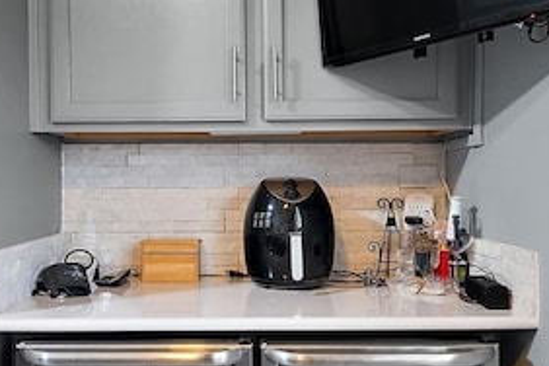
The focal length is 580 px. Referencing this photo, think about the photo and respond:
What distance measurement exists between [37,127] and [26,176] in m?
0.16

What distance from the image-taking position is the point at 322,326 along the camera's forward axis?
150cm

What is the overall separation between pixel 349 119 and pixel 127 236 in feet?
3.09

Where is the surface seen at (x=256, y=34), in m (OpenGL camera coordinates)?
(-0.06, 0.48, -1.90)

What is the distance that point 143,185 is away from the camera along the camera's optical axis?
86.4 inches

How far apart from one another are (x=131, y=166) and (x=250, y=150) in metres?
0.46

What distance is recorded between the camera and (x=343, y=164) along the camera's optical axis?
2232 mm

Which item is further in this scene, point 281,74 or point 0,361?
point 281,74

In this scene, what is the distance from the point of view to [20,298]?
5.54 ft

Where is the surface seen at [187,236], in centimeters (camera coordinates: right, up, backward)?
(-33, -20, -220)

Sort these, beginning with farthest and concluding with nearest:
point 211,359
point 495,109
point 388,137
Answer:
1. point 388,137
2. point 495,109
3. point 211,359

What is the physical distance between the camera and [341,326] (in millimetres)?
1497

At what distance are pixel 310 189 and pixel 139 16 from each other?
2.58 feet

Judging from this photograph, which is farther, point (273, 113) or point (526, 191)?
point (273, 113)

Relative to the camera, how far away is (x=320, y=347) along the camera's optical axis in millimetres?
1515

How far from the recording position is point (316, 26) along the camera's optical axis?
1908 mm

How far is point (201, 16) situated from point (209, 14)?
0.08 ft

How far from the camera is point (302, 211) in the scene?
1.89 metres

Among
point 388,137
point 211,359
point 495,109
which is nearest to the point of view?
point 211,359

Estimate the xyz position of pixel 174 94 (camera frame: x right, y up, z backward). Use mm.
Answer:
(-325, 285, -1867)

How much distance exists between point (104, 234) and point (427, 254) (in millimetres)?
1179

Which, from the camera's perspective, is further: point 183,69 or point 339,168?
point 339,168

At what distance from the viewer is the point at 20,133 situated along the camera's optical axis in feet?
5.78
